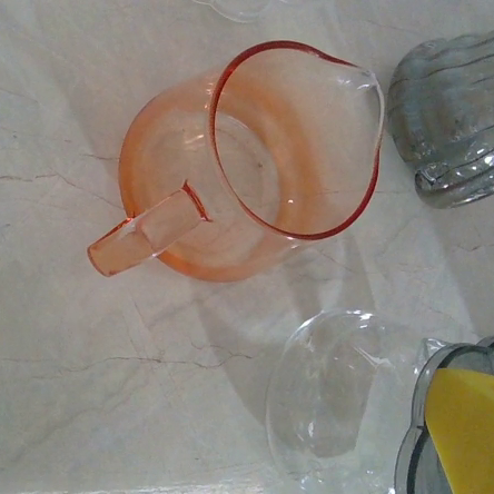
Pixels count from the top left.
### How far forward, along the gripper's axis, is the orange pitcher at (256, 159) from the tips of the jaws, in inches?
approximately 6.9 inches

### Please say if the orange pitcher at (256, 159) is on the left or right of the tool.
right

